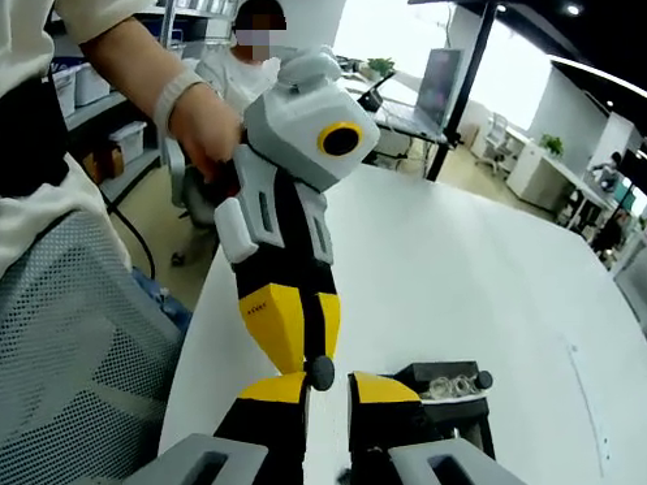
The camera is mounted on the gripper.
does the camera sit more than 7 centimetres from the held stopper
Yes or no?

yes

